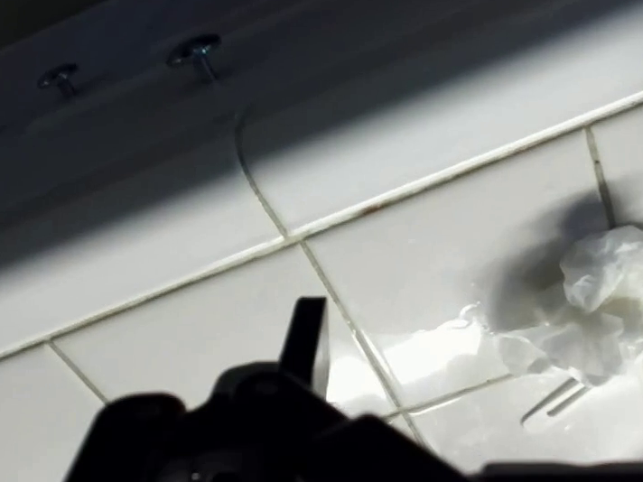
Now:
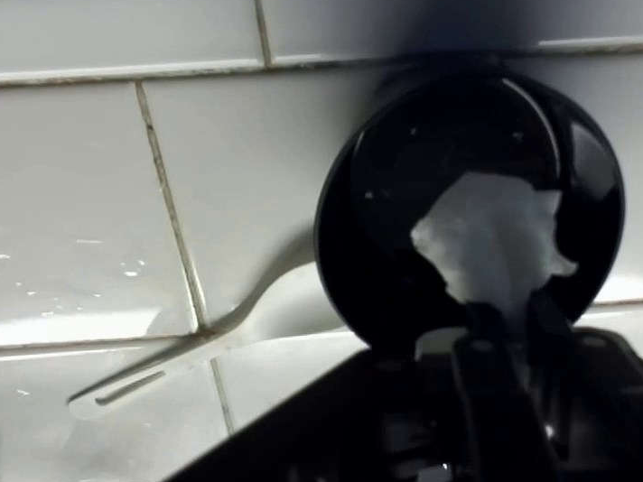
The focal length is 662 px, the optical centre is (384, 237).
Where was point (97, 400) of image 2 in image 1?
[547, 413]
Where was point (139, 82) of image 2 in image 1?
[589, 127]
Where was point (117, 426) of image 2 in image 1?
[556, 434]
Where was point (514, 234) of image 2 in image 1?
out of view
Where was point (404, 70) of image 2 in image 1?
out of view
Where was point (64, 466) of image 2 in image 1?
hidden
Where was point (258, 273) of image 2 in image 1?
out of view
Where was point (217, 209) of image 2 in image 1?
out of view
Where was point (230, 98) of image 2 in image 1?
out of view
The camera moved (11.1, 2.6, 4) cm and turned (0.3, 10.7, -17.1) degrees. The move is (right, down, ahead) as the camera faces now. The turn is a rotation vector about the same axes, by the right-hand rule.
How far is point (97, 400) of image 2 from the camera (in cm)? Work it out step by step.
In image 1: (547, 413)
Lens distortion: small
Without the rotation = (547, 413) rotated by (-0.3, -10.7, 17.1) degrees = (364, 434)
Shift in x = 364 - 97 = 267 px
Pixels from centre = 364 - 384 = -20 px
Depth = (focal length * move right - pixels from centre * move ahead) / shift = (662 * 11.1 - (-20) * 4) / 267 = (7348.2 - (-80)) / 267 = 7428.2 / 267 = 27.8 cm
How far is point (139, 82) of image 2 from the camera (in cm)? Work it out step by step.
In image 1: (589, 127)
Lens distortion: small
Without the rotation = (589, 127) rotated by (-0.3, -10.7, 17.1) degrees = (483, 180)
Shift in x = 483 - 139 = 344 px
Pixels from centre = 483 - 384 = 99 px
Depth = (focal length * move right - pixels from centre * move ahead) / shift = (662 * 11.1 - 99 * 4) / 344 = (7348.2 - 396) / 344 = 6952.2 / 344 = 20.2 cm
